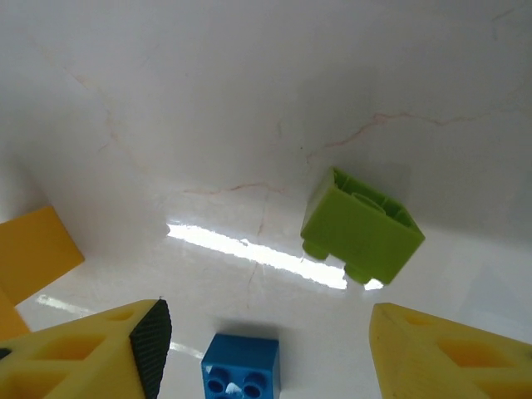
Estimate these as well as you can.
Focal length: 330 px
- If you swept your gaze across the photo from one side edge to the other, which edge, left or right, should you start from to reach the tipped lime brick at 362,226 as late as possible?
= left
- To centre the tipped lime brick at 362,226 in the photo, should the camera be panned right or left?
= right
